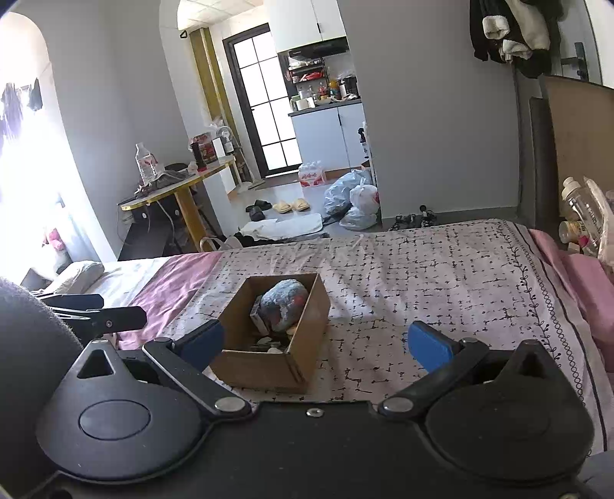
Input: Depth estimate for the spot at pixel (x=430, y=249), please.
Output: 66.6 centimetres
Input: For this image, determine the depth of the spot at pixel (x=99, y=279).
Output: 106.1 centimetres
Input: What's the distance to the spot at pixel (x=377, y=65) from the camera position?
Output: 128.9 centimetres
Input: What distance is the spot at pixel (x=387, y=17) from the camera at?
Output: 111.5 centimetres
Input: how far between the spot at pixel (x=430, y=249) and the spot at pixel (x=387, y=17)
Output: 134.4 centimetres
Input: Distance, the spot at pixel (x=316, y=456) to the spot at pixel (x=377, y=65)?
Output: 167.8 centimetres
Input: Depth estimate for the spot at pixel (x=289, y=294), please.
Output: 48.1 centimetres
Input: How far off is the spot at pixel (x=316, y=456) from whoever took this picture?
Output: 4.3 centimetres
